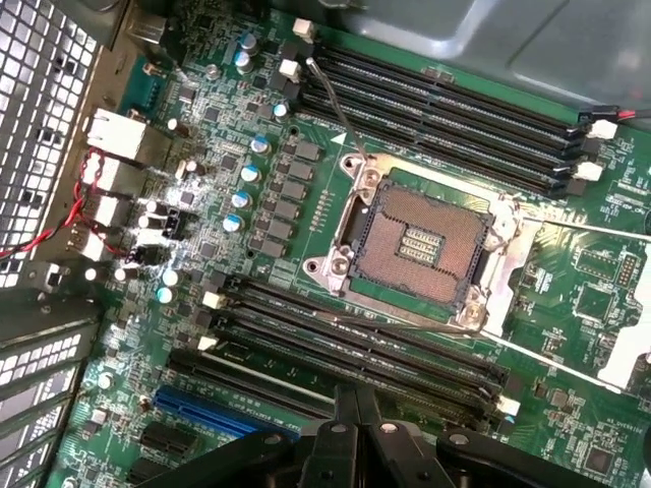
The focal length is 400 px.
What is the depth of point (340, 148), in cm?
20.5
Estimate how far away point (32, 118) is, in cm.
15.1
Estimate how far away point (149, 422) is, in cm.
20.9
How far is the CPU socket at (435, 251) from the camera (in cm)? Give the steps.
Actual size ≈ 5.9 cm
Edge pixels: (364, 226), (476, 266)
Apparent size = √((476 - 364)² + (266 - 226)²) = 119 px
Distance from the camera = focal length × actual size / apparent size = 400 × 5.9 / 119 = 19.8 cm
